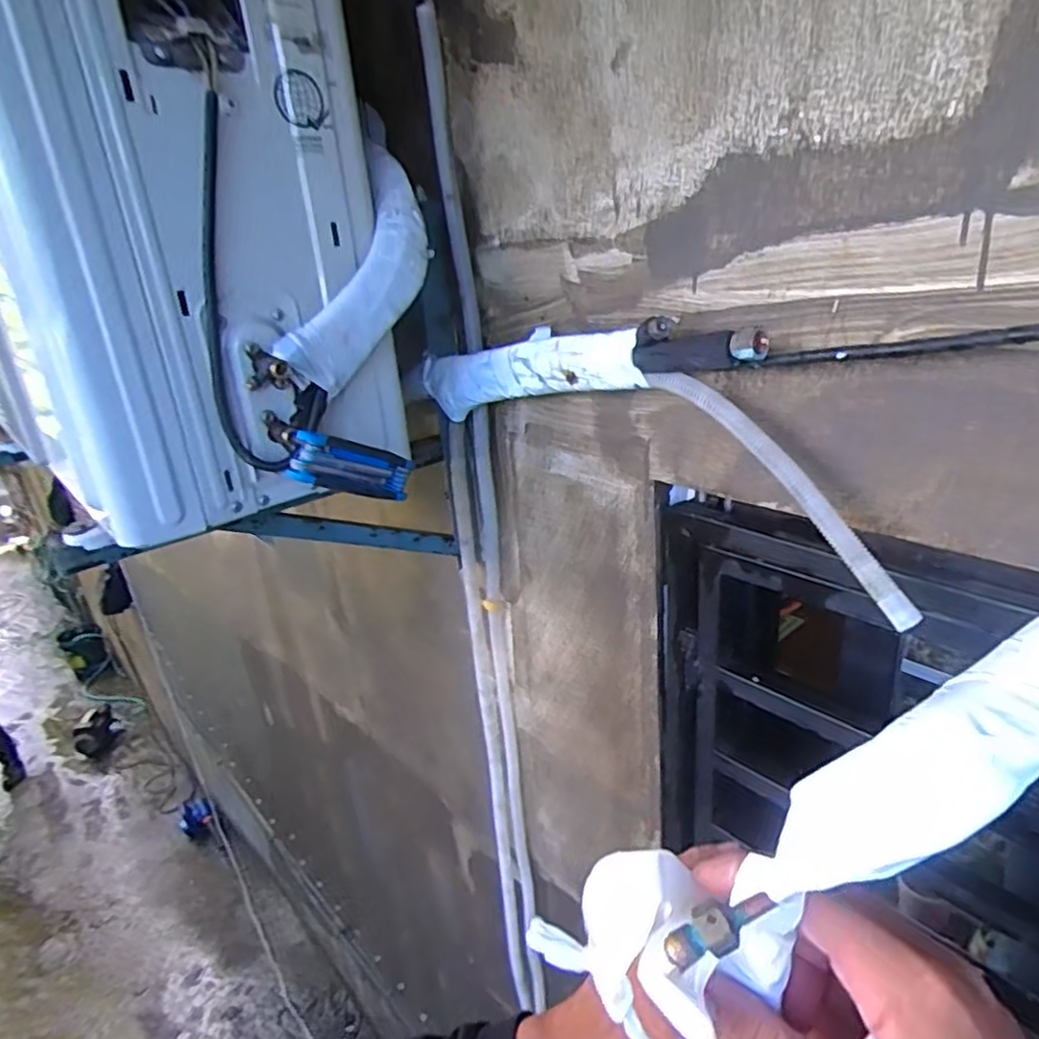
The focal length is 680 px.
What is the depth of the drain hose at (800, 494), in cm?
52.4
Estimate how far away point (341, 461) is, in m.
0.565
